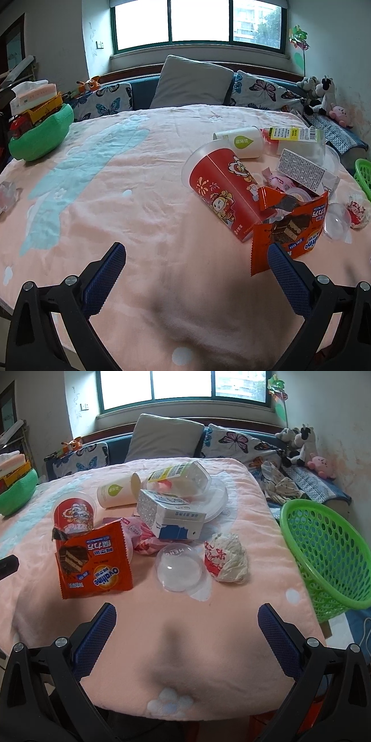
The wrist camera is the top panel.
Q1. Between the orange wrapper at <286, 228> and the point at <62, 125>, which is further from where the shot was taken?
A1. The point at <62, 125>.

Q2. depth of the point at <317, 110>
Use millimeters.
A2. 990 millimeters.

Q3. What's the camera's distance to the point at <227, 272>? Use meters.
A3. 0.180 meters.

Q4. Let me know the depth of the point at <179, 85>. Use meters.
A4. 1.084 meters.

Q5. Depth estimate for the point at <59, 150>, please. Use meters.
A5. 0.450 meters.

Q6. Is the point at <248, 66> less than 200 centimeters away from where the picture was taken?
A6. Yes.

